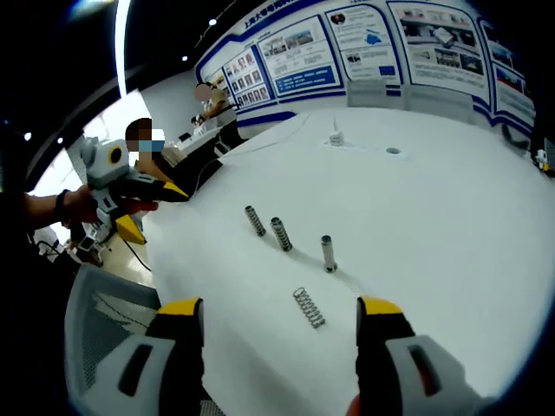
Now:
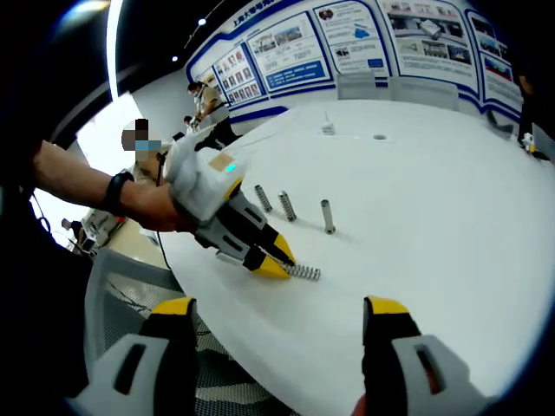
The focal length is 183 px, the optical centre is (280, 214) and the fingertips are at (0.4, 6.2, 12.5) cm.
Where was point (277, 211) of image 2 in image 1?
[270, 236]
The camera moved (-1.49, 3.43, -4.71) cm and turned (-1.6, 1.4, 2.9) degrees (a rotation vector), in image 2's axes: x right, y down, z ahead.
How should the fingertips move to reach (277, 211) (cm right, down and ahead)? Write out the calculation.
In image 1: (270, 236)
Lens distortion: small
Corrected for the turn = (270, 236) rotated by (1.6, -1.4, -2.9) degrees = (267, 231)
Disparity in y = 231 - 211 = 20 px
Pixels from centre = 231 - 214 = 17 px
Depth = (focal length · move down - pixels from centre · move ahead) / disparity = (183 · 3.43 - 17 · (-4.71)) / 20 = (627.69 - (-80.07)) / 20 = 707.76 / 20 = 35.4 cm
Right of the camera ≈ -0.8 cm
Down from the camera ≈ -0.7 cm
Offset = (right, down, depth) - fingertips = (-0.8, -0.7, 35.4) - (0.4, 6.2, 12.5) = (-1.2, -6.9, 22.9) cm
Is that point where the fingertips would close? no
